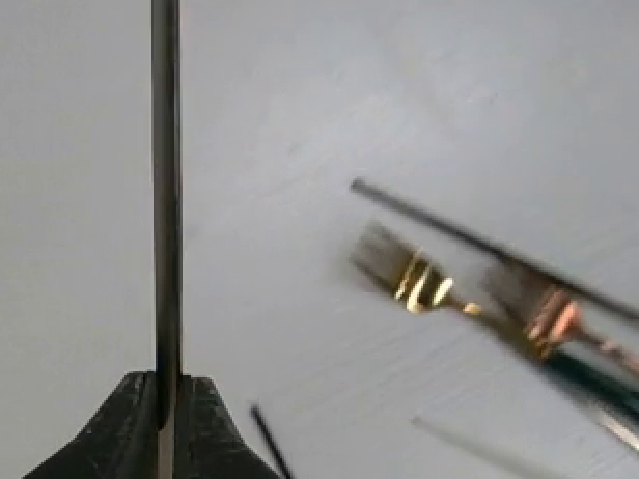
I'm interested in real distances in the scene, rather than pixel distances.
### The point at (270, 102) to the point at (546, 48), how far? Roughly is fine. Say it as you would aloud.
one hundred thirty-nine millimetres

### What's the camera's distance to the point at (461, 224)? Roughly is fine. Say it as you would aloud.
four hundred three millimetres

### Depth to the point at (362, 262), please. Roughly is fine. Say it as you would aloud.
three hundred eighty-nine millimetres

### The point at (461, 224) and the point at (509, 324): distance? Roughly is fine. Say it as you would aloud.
fifty-two millimetres

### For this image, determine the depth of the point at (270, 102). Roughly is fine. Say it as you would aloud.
three hundred ninety millimetres

